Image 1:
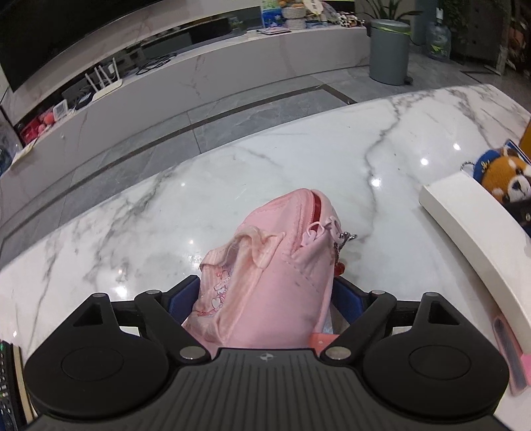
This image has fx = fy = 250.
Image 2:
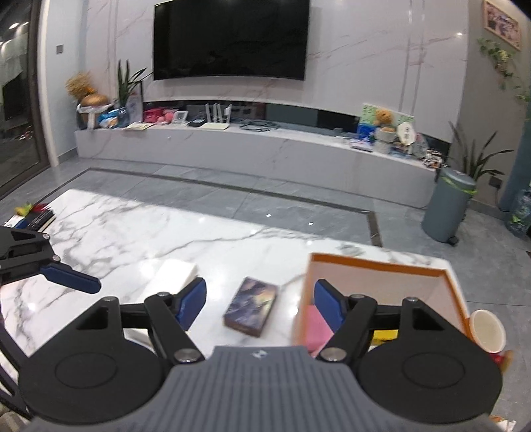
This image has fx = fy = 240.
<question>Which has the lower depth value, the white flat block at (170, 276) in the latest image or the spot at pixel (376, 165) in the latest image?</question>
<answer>The white flat block at (170, 276) in the latest image.</answer>
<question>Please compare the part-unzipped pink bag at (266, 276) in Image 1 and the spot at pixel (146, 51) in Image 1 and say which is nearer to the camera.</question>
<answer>The part-unzipped pink bag at (266, 276) in Image 1.</answer>
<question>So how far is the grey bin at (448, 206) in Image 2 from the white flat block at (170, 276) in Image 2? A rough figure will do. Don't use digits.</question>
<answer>One hundred forty-two centimetres.</answer>
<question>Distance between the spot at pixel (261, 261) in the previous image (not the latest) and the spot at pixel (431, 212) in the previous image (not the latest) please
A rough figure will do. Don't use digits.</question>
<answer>Fourteen centimetres.</answer>
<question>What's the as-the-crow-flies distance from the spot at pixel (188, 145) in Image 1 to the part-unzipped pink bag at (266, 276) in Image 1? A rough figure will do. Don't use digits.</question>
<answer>One hundred one centimetres.</answer>
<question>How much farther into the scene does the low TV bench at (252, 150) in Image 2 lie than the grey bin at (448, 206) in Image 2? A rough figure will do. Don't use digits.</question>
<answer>Fifty-five centimetres.</answer>
